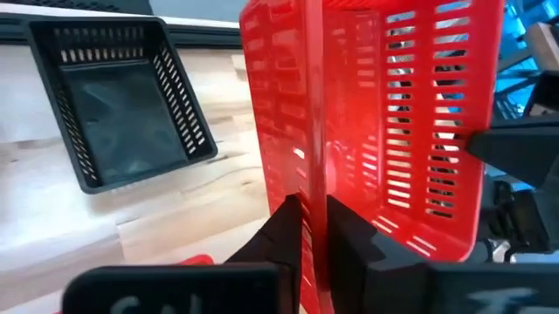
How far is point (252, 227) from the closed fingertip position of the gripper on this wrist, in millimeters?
228

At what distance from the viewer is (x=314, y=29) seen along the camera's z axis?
7.4 centimetres

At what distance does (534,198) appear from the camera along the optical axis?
390mm

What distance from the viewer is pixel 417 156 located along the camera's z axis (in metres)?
0.17

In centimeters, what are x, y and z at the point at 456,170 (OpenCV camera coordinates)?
(9.5, 0.6, 15.4)

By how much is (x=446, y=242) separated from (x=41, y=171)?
320 mm

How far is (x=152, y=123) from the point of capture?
30.5cm

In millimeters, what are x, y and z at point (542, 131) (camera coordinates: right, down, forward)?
(120, -13, 129)

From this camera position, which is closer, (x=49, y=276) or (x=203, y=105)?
(x=49, y=276)

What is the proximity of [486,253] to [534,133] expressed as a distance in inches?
16.58

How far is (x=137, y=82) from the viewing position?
12.24 inches

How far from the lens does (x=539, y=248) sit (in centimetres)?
38.0

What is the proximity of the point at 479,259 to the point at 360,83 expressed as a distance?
45.8cm

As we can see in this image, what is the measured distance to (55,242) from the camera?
0.24 meters

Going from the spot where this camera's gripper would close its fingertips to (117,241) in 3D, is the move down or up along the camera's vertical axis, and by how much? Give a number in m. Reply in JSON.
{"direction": "down", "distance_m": 0.056}

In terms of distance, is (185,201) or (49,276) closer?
(49,276)

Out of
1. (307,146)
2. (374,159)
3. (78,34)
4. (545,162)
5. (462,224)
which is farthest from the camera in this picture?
(78,34)

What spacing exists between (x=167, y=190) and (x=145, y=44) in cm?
15.9

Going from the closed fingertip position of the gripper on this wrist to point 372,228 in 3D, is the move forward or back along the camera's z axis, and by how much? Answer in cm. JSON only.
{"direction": "back", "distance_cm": 3.4}

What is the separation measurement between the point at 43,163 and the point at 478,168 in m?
0.33

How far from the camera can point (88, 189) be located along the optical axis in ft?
0.70

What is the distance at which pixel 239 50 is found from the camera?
0.40 meters

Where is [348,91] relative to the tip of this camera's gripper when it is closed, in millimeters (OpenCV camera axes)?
(30, -60, 59)

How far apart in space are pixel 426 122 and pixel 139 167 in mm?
261

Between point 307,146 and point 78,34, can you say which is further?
point 78,34

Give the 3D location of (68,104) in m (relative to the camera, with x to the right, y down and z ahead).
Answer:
(-0.202, -0.053, 0.265)

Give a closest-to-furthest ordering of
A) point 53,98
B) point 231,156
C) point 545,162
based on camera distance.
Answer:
point 545,162 < point 53,98 < point 231,156
